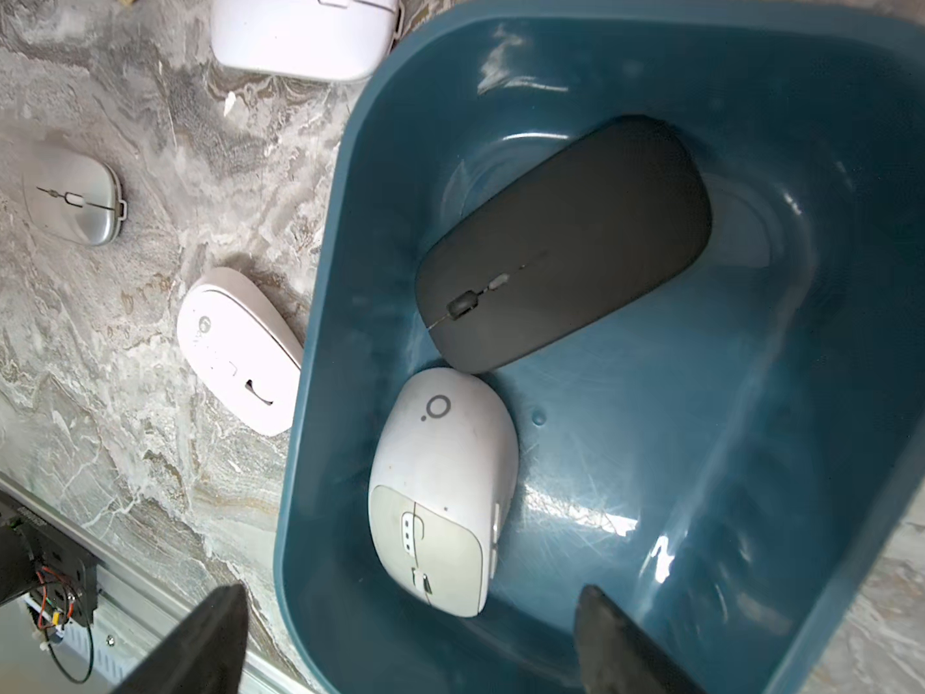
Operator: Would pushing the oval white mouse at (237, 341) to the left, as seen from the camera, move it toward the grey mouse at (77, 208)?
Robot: Yes.
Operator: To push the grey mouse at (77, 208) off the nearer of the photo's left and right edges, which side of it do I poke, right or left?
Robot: Right.
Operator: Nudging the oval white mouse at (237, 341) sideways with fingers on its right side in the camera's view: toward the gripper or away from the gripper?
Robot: Away from the gripper.
